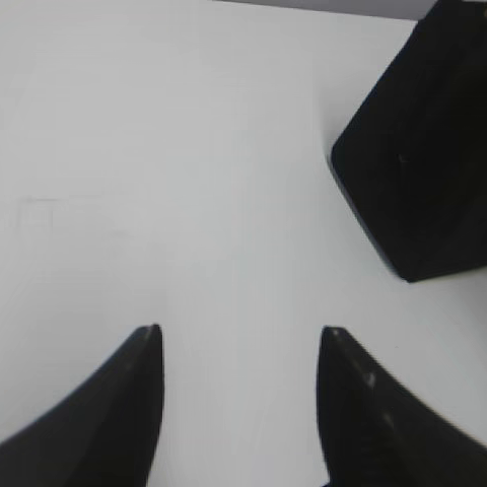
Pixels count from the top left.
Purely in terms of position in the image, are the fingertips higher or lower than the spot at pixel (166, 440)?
Higher
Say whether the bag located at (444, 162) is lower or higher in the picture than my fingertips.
Higher
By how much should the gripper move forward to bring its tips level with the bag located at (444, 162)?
0.263 m
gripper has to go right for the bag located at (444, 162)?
Yes
